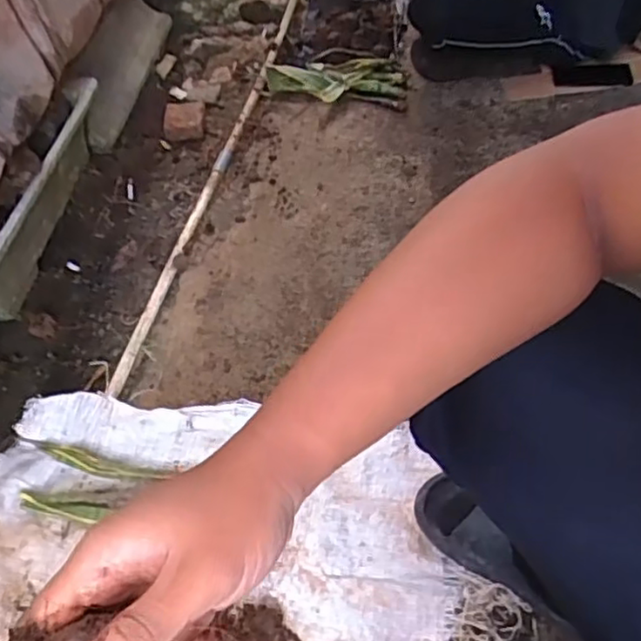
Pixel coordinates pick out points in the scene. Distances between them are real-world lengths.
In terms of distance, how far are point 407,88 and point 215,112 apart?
41.4 cm

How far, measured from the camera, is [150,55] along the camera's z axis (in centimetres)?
148.1

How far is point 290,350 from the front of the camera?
39.44 inches

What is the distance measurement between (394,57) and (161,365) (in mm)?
878

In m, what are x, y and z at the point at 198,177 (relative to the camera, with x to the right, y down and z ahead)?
(-0.241, -0.282, 1.288)

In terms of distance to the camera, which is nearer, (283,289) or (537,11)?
(283,289)

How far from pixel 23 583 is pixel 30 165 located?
2.045 feet

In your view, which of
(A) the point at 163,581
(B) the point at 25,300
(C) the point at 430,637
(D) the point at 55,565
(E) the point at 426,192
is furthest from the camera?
(E) the point at 426,192

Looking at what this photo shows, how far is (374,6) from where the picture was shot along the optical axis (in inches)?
63.40

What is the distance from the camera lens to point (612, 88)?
1.323m

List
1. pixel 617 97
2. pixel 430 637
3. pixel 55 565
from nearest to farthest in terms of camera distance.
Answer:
1. pixel 430 637
2. pixel 55 565
3. pixel 617 97

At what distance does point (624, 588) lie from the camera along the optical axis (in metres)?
0.429

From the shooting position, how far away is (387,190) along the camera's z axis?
121.3cm

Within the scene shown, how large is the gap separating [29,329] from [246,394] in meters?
0.386

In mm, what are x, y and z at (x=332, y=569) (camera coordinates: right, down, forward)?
(14, 294, 773)

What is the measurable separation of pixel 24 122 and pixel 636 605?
93.3 centimetres

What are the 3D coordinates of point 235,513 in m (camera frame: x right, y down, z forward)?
(-0.038, 0.086, 0.292)

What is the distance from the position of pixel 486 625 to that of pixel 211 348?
54.8cm

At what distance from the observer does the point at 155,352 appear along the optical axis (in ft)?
3.368

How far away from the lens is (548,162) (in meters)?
0.378

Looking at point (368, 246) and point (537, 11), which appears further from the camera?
point (537, 11)

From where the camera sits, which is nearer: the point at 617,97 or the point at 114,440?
the point at 114,440

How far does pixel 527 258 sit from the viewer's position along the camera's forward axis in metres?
0.350
